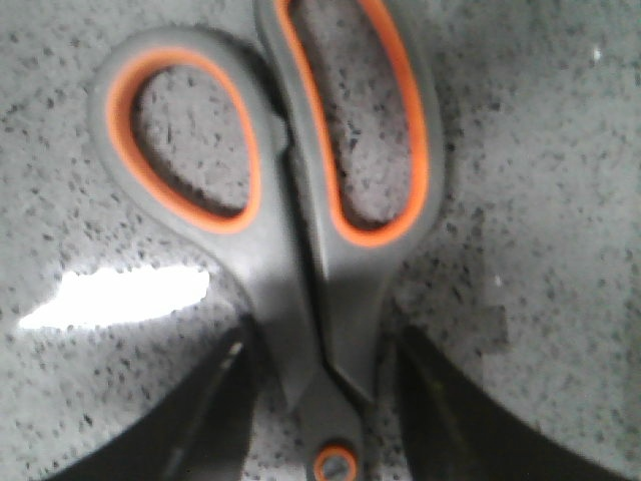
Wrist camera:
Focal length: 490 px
Input: Tell me the distance from the camera to the point at (270, 160). Answer in inches.
Output: 4.4
Input: Along the viewing direction, how far away is the point at (460, 99) (inches)?
Output: 4.9
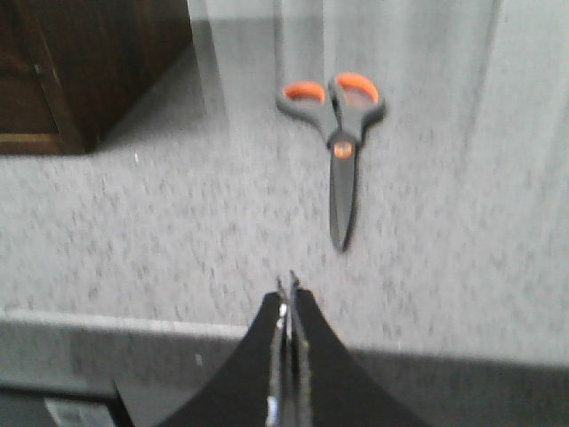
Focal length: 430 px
Input: Tell me the distance from the camera to the point at (222, 387). Answer in inches.
Output: 2.8
Input: Along the viewing direction, how far away is the point at (260, 109) (inches)?
Output: 13.4
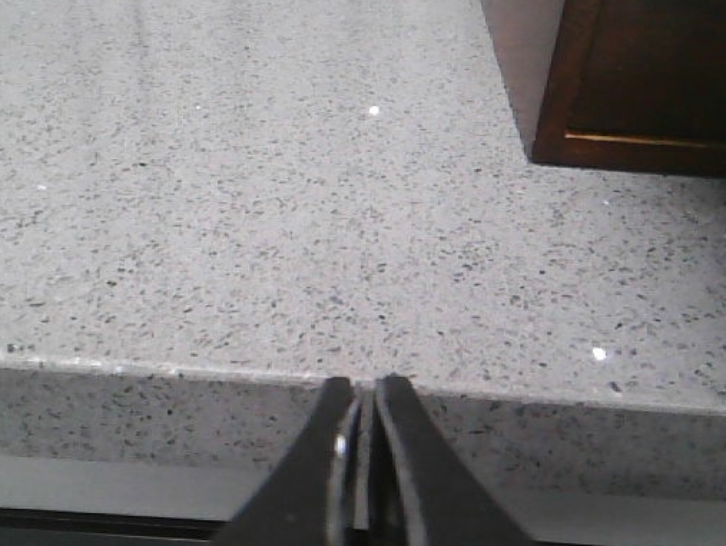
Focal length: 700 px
Input: Tell me the distance from the camera to the point at (133, 284). Answer in inches.
Output: 8.6
Input: Along the viewing direction, how far away is the point at (552, 294) (inches)?
Output: 8.8
